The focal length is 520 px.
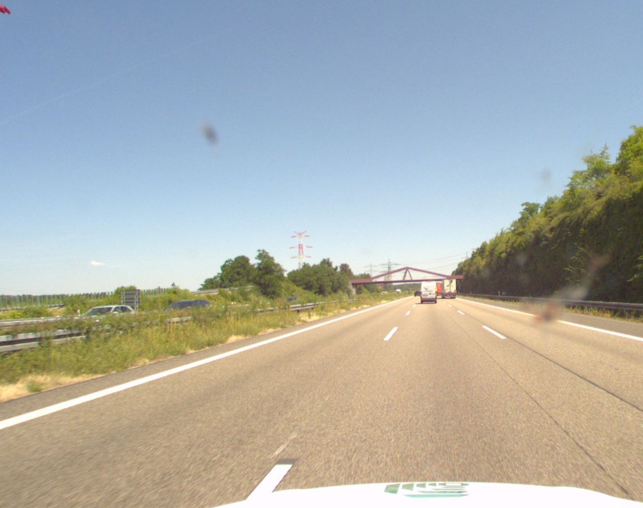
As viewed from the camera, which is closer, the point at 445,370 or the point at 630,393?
the point at 630,393

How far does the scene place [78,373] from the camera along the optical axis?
1073 cm

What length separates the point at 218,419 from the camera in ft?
21.3

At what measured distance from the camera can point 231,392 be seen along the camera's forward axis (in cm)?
822

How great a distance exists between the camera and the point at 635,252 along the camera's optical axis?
29.8 meters

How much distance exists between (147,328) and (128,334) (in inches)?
47.2

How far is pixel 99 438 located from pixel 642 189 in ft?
109

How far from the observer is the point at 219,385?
8.95 m

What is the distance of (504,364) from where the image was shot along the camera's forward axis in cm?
986

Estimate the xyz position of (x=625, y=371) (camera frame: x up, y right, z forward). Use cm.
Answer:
(-208, 548, 837)

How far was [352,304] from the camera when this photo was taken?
47.7 meters

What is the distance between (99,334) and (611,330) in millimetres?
15456

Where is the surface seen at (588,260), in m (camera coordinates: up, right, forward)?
(-0.49, 21.43, 38.23)

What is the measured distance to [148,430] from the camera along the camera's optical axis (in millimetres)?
6185

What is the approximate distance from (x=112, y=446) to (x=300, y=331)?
15.4 meters

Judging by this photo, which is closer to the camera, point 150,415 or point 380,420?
point 380,420

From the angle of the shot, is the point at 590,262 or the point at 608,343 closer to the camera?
the point at 608,343

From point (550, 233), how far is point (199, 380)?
171 ft

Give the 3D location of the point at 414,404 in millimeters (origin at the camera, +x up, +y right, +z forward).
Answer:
(-2000, 1291, 6762)

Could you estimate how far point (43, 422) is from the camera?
6.94 meters

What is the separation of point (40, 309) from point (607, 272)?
57973 millimetres

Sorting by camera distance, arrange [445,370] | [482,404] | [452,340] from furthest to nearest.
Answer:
[452,340] > [445,370] > [482,404]

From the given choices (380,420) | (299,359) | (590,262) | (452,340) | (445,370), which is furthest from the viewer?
(590,262)
